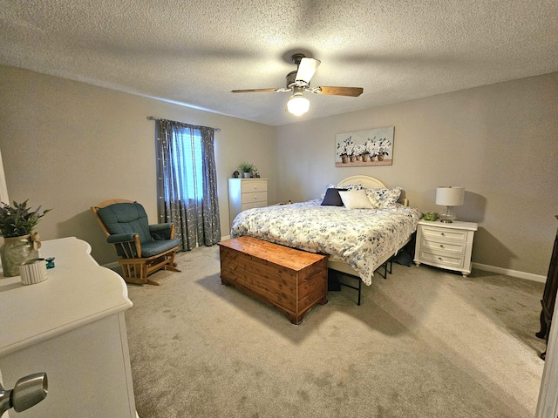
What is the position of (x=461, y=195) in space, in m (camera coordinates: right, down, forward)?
(2.37, -0.18, 2.99)

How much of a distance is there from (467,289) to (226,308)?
8.86 feet

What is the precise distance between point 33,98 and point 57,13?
4.97 feet

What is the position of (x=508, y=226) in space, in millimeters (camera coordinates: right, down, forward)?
(2952, 230, 2959)

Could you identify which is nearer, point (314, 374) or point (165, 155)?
point (314, 374)

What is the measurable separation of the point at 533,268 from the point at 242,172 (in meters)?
4.58

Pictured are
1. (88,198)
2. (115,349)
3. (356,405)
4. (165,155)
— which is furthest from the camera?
(165,155)

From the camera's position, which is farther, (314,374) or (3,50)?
(3,50)

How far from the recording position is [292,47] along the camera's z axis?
6.84ft

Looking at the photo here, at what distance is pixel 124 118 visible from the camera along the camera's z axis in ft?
10.6

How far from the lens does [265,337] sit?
1876 millimetres

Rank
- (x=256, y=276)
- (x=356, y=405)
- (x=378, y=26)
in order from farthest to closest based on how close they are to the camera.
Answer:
(x=256, y=276) > (x=378, y=26) > (x=356, y=405)

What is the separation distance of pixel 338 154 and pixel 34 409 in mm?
4462

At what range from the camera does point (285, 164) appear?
534cm

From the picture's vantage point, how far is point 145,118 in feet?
11.2

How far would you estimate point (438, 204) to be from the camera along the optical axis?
10.2 feet

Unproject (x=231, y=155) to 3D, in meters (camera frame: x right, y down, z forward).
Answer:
(-0.95, -1.07, 4.60)

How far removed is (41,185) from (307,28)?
331 cm

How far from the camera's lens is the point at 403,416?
1267 millimetres

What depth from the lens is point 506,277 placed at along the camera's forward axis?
2.93m

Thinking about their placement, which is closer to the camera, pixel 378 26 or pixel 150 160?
pixel 378 26

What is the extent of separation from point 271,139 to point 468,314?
15.0ft

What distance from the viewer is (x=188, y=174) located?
3.99 m
